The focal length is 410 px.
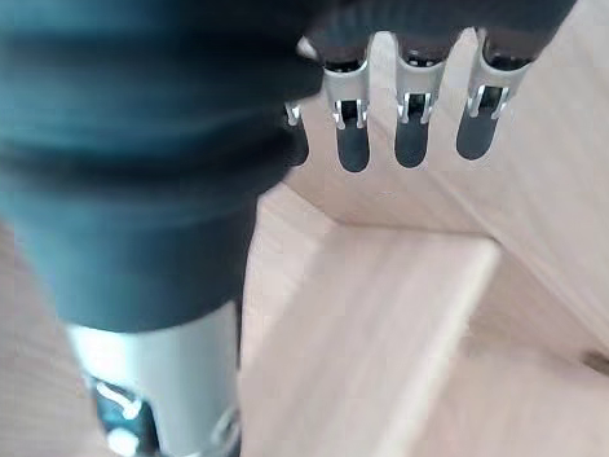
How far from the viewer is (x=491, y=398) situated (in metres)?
0.496

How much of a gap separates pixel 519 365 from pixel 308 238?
12.43 inches

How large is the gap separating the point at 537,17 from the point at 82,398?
463 millimetres

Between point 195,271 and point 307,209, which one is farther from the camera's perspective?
point 307,209

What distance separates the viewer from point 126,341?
6.2cm

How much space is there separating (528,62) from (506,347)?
48.7 cm

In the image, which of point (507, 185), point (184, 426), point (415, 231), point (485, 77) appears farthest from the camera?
point (415, 231)

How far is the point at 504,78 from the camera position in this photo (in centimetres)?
13.3

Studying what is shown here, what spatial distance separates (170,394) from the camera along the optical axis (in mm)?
68

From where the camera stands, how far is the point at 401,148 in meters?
0.184

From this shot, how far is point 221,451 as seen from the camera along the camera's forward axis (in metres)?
0.078

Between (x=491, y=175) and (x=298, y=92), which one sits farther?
(x=491, y=175)

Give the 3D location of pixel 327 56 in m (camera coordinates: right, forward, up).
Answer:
(0.007, 0.129, 0.051)

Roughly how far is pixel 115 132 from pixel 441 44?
9.8 cm

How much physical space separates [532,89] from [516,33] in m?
0.134

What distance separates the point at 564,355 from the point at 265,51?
544mm

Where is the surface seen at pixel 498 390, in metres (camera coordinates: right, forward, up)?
(0.249, 0.496, -0.208)

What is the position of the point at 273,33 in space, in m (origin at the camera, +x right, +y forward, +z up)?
(-0.004, 0.056, 0.025)

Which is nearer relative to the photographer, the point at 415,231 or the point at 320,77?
the point at 320,77

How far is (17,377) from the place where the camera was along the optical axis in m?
0.381

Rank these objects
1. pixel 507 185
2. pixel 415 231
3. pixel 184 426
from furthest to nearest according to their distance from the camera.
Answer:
pixel 415 231
pixel 507 185
pixel 184 426

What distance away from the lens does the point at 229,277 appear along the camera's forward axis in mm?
66

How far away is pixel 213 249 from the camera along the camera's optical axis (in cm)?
6.2
